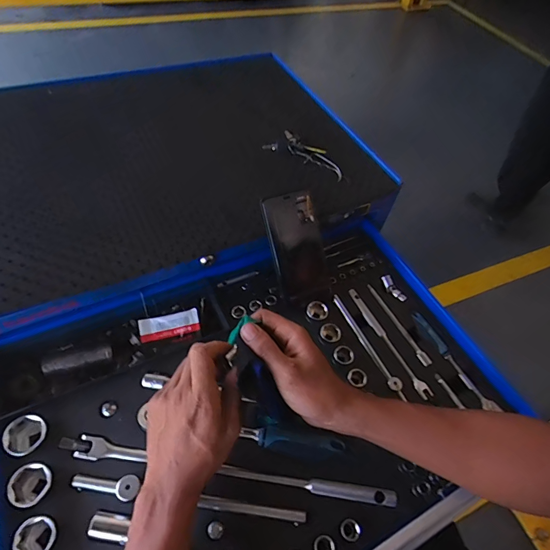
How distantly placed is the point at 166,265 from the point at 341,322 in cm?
26.0

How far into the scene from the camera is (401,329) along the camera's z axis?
0.56m

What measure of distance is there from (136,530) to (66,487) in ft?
0.38

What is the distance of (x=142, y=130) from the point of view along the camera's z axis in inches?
25.36

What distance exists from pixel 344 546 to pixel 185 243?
395mm

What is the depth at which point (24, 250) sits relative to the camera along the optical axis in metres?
0.47

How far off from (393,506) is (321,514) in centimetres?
8.3

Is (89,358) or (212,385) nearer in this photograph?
(212,385)

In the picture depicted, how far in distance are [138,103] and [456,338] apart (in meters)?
0.64

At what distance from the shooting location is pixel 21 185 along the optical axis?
540 mm

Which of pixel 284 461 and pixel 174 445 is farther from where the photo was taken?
pixel 284 461

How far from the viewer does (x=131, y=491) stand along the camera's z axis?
15.25 inches

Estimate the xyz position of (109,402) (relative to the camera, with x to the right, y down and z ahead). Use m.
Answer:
(-0.199, 0.153, 0.451)

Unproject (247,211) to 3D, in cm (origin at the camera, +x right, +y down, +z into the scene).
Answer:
(-4.0, -9.3, 54.9)

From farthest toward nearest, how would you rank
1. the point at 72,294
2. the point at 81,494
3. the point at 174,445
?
the point at 72,294 → the point at 81,494 → the point at 174,445

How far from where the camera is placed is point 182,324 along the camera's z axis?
52.2 cm

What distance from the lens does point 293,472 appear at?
0.43 m

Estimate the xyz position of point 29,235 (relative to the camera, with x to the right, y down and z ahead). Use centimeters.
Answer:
(-31.7, -5.0, 48.5)

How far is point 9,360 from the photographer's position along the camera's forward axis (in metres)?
0.46

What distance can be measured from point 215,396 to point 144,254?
227 mm

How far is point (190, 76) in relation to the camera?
2.148ft

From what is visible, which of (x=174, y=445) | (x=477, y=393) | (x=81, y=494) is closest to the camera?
(x=174, y=445)

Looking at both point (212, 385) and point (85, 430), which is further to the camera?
point (85, 430)
